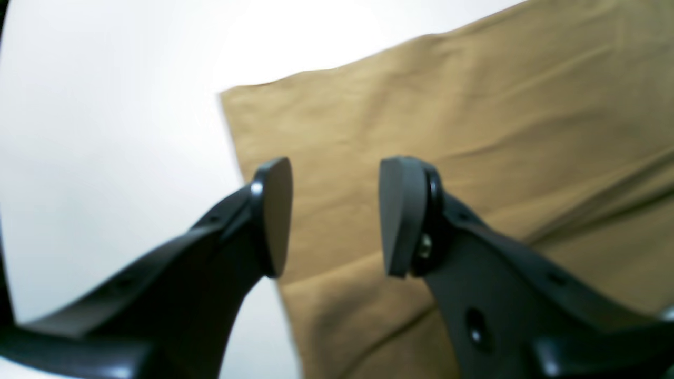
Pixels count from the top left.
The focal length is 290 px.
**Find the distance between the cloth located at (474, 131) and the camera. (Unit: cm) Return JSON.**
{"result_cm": 21.9}

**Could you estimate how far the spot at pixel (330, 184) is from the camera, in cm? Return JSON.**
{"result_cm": 22.6}

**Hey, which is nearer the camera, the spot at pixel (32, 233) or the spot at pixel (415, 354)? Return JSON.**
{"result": "spot at pixel (415, 354)"}

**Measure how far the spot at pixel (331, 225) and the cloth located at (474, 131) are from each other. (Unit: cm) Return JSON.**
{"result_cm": 13.2}

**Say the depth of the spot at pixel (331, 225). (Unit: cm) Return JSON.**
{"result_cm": 22.1}

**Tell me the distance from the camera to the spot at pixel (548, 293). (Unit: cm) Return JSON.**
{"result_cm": 5.3}

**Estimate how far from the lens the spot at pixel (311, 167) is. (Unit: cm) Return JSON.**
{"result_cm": 23.1}

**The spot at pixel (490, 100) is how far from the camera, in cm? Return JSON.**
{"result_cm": 22.2}

